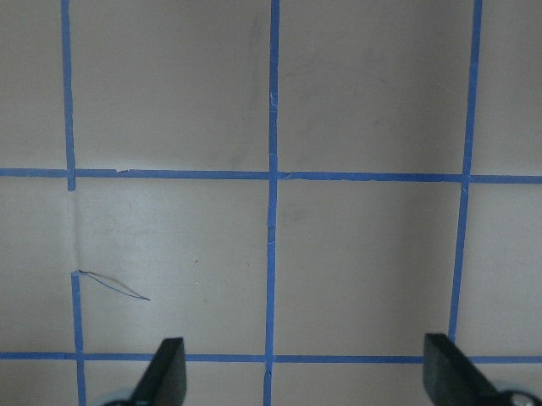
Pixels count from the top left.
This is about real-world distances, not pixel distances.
Straight-line distance, the spot at pixel (100, 285) to the spot at pixel (235, 204)?
=> 20.2 centimetres
What's the depth to the spot at pixel (100, 285)?
=> 49.9 centimetres
Let me know the depth of the spot at pixel (360, 319).
=> 51.0 centimetres
What's the camera's distance to the spot at pixel (235, 204)?
=> 48.7 centimetres
